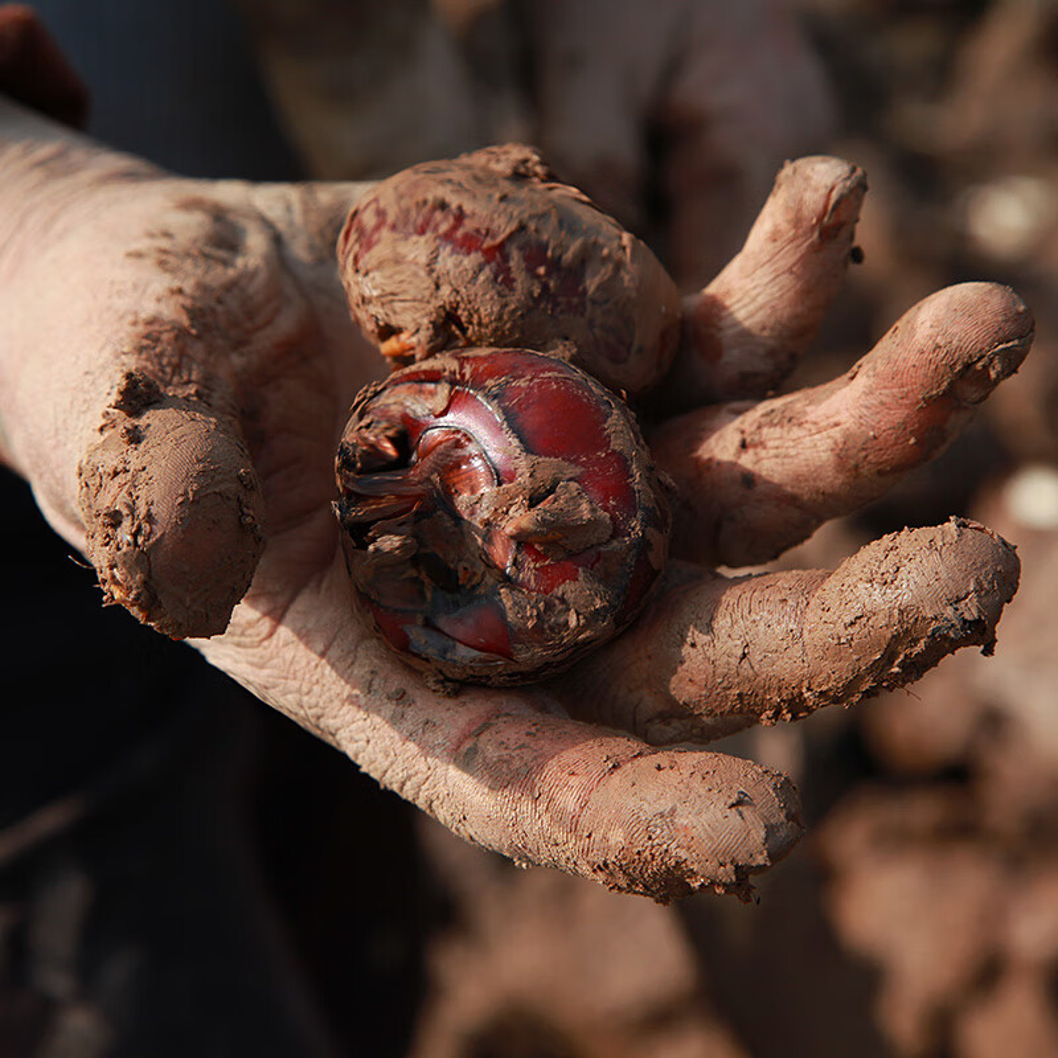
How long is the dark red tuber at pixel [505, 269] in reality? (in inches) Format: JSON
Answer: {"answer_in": 1.6}
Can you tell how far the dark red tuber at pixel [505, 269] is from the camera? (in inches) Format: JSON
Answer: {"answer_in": 6.8}
